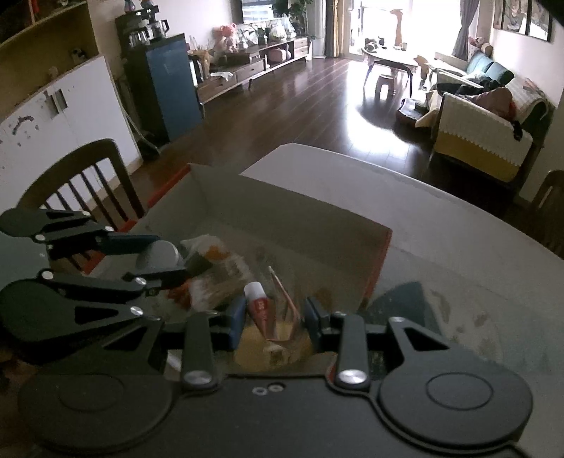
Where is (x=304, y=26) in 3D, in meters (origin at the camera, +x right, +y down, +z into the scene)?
(0.449, -3.468, 3.180)

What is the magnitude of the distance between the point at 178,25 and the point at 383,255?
2.81 metres

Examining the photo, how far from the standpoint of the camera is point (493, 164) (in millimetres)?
1273

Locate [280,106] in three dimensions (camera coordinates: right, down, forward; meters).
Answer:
(0.040, -1.322, 2.350)

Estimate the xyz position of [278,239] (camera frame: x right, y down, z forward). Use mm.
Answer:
(3, -3, 367)

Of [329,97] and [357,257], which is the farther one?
[329,97]

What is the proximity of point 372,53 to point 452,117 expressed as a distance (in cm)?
180.8

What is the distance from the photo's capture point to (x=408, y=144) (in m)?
1.91

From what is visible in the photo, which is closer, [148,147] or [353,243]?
[353,243]

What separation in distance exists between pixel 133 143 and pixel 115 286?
2.00 m

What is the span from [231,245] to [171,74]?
2.00 meters

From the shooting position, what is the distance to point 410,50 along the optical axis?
2914mm

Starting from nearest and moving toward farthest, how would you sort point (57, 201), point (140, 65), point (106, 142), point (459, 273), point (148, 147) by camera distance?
point (459, 273), point (106, 142), point (57, 201), point (140, 65), point (148, 147)

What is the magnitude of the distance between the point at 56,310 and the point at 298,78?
3.56m

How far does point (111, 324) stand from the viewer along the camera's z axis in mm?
107

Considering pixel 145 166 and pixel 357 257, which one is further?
pixel 145 166

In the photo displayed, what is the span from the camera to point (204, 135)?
6.769 ft

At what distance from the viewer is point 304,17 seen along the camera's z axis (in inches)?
120.64

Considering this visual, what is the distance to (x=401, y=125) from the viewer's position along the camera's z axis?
2.11 metres

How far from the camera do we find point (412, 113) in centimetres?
199.1

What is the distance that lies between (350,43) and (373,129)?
116.18 inches

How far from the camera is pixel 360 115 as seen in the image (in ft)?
7.35

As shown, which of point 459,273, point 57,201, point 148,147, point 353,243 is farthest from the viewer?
point 148,147
